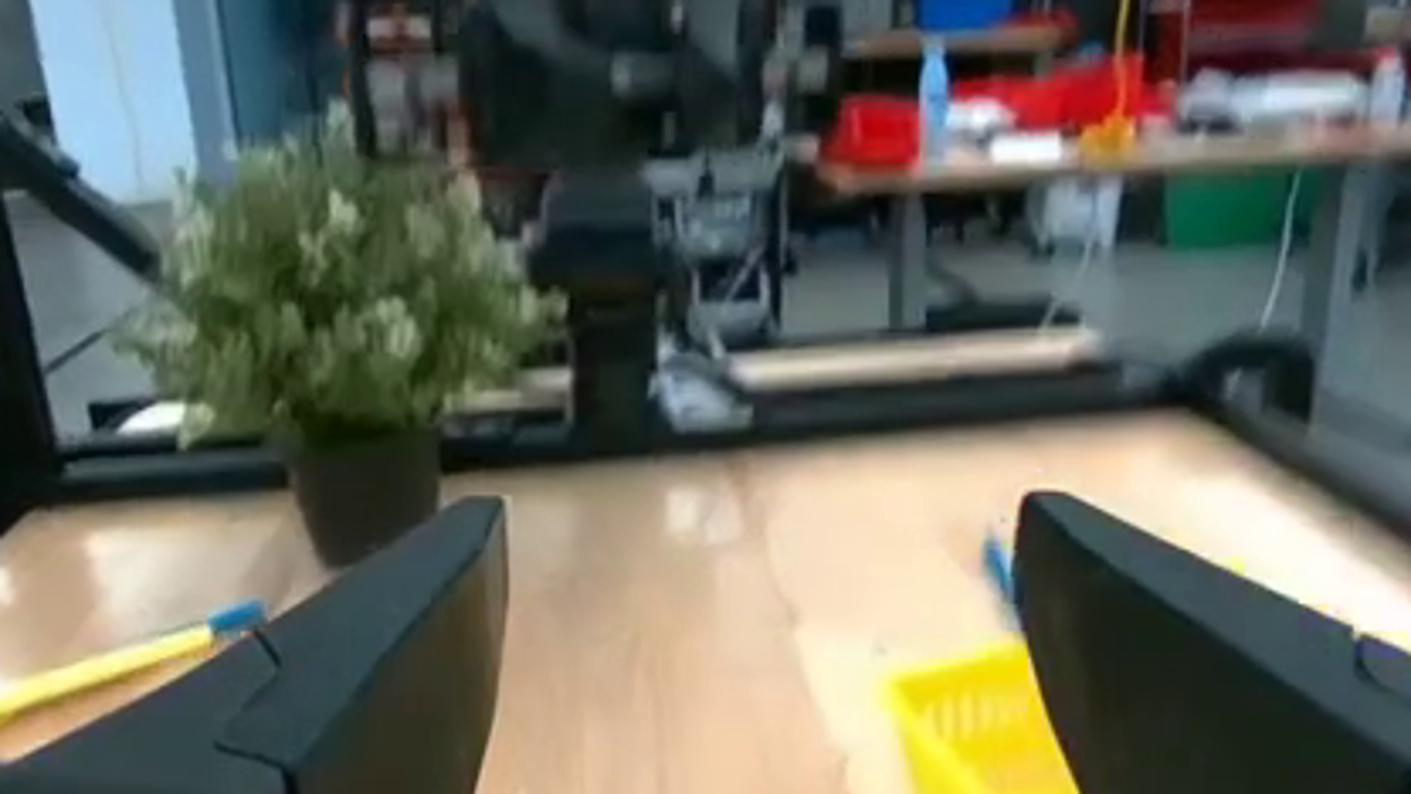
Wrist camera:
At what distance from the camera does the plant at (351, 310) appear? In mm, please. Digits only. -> 487
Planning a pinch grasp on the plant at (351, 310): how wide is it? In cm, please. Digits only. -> 16.5
